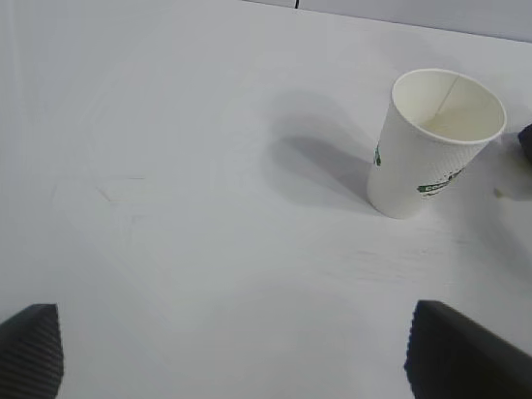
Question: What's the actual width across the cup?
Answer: 8.6 centimetres.

